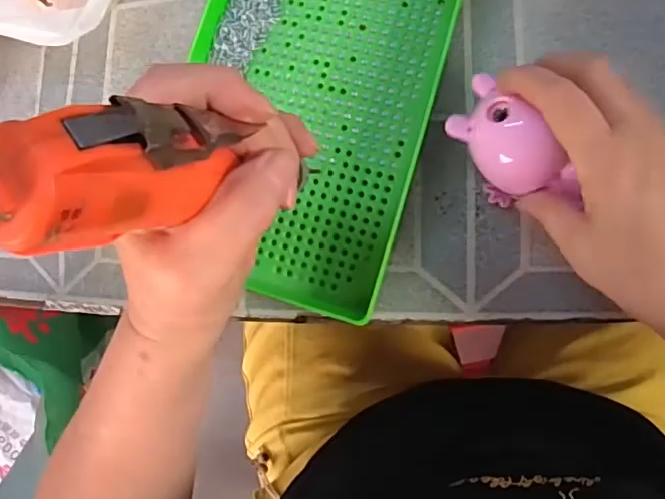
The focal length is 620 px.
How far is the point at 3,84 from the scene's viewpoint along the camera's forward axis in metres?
0.416

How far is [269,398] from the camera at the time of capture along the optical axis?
517 mm

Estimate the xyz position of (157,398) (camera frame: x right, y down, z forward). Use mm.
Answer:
(-81, 70, 271)

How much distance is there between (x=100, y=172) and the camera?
0.147 m

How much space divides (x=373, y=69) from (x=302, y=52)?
0.150 feet

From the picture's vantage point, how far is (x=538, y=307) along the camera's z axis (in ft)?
1.141

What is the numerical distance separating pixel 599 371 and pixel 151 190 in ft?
1.381

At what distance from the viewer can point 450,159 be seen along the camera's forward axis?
0.357 metres

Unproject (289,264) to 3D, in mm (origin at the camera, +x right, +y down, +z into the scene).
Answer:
(-25, 9, 364)

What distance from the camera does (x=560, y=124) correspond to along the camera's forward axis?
0.256 meters

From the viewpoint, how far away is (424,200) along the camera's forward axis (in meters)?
0.360

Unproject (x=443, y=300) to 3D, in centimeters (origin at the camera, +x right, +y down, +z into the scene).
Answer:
(6.5, 3.0, 35.8)

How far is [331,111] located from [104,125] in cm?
22.3

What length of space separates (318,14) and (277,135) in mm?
161

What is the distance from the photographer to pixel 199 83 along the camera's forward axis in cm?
19.7

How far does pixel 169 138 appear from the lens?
164 millimetres
